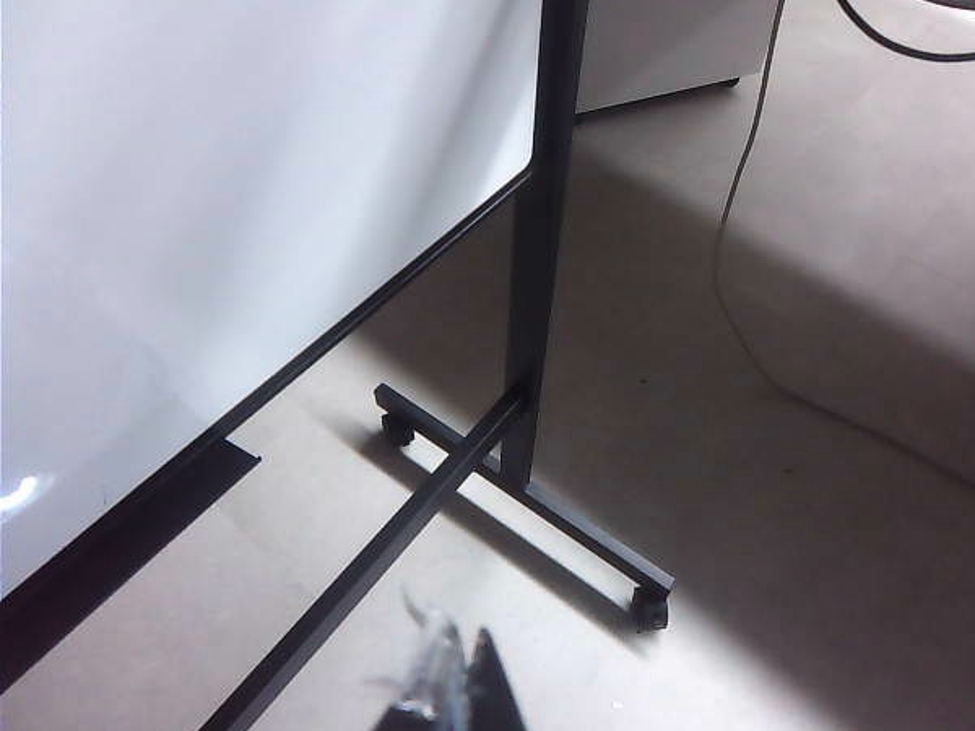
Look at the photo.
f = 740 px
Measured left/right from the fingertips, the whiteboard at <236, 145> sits 0.127 metres left.
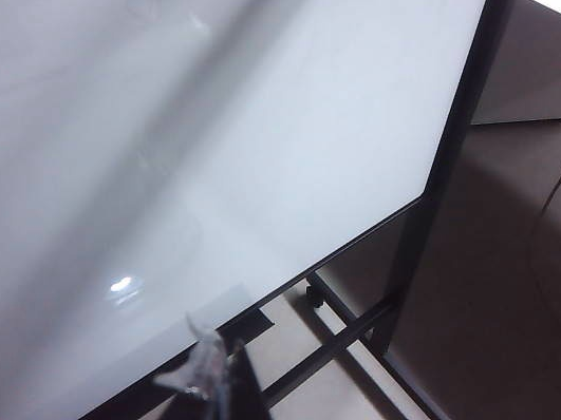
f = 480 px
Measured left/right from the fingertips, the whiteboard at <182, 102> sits 0.059 metres left.
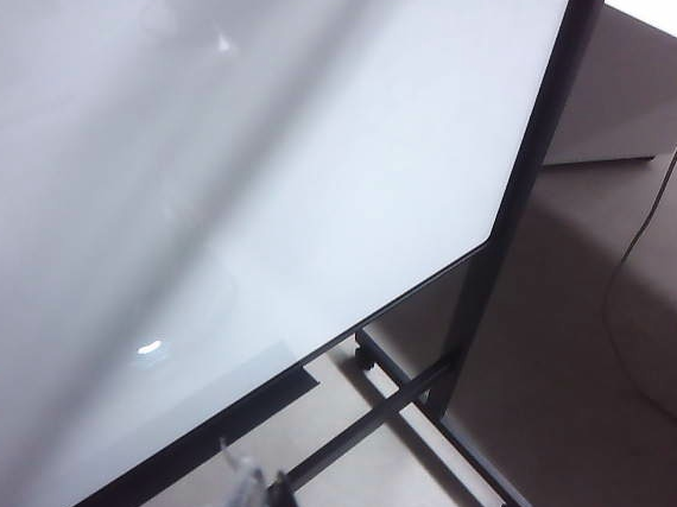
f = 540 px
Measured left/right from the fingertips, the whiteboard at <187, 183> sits 0.078 metres left.
